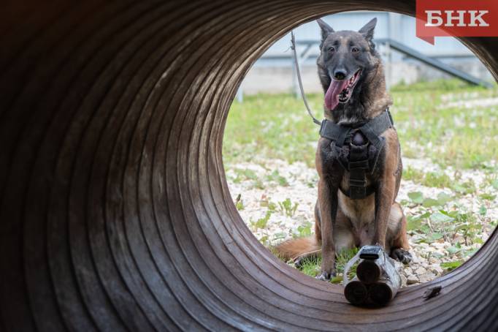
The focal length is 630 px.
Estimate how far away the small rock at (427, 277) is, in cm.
455.9
